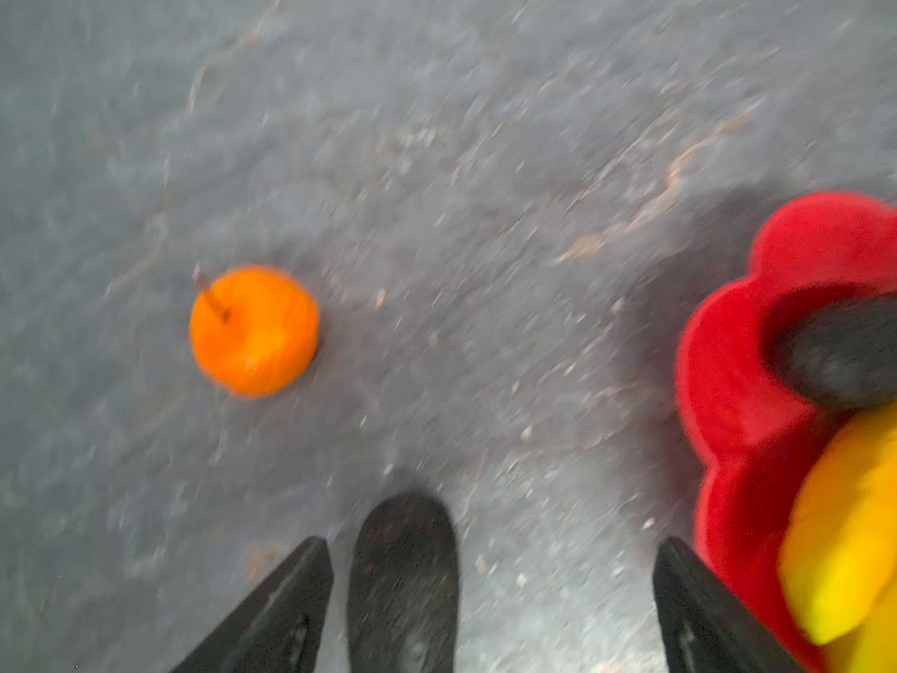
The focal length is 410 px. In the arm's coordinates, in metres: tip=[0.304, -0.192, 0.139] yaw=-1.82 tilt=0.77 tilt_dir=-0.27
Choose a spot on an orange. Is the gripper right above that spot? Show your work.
Orange: pixel (253, 326)
Spot straight below the gripper: (475, 512)
Gap right in the picture ≈ -0.108 m
Gap up in the picture ≈ 0.082 m
Picture right, in the arm's axes = (cos(yaw), sin(yaw)) = (cos(-1.82), sin(-1.82)) = (-0.247, -0.969)
Picture up, in the arm's axes = (-sin(yaw), cos(yaw)) = (0.969, -0.247)
Move = gap right · picture right + gap up · picture up = -0.108 · (-0.247, -0.969) + 0.082 · (0.969, -0.247) = (0.106, 0.084) m
Goal = tip + move = (0.304, -0.192) + (0.106, 0.084) = (0.410, -0.108) m
Distance to move = √(0.106² + 0.084²) = 0.135 m
Lined up (within 0.02 m)? 0.135 ≥ 0.02, so no
